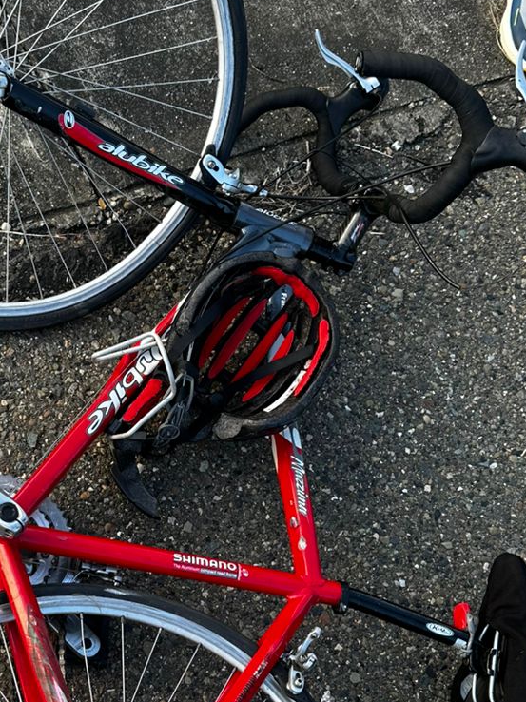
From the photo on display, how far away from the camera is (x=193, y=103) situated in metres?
3.33

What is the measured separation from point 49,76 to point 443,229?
4.15 feet

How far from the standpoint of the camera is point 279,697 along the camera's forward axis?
2.21 meters

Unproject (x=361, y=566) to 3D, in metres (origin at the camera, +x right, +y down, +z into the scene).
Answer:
(0.27, 0.58, 2.89)

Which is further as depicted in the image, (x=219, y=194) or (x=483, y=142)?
(x=219, y=194)

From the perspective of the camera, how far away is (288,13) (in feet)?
11.7

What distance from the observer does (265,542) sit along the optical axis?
283 cm

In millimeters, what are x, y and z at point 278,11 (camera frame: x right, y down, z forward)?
(38, -1062, 3559)

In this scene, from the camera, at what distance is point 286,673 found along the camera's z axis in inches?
87.4

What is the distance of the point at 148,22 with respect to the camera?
3.38 metres

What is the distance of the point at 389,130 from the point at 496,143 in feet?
4.28

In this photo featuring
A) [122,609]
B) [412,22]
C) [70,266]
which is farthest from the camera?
[412,22]

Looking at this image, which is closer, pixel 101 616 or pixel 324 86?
pixel 101 616

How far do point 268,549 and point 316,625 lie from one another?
23 cm

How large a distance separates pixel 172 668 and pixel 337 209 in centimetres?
142

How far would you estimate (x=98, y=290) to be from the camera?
288 centimetres

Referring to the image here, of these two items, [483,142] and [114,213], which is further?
[114,213]

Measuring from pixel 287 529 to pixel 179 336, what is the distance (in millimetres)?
614

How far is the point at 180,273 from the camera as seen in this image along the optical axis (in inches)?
123

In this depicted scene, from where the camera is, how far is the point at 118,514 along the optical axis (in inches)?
108

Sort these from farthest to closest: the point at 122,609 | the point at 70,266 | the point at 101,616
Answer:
the point at 70,266 → the point at 101,616 → the point at 122,609

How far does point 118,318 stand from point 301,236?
0.71 meters

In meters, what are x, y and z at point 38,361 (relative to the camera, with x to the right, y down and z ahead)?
(-0.61, 0.03, 2.88)
